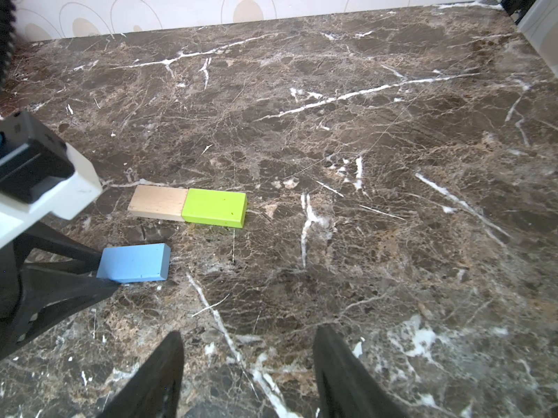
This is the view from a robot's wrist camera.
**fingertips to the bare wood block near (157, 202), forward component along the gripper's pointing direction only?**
Approximately 152 mm.

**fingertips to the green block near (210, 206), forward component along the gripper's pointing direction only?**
Approximately 141 mm.

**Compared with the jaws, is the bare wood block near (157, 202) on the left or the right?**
Left, that's it.

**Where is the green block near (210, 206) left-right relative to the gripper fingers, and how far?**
40 mm to the left, roughly.

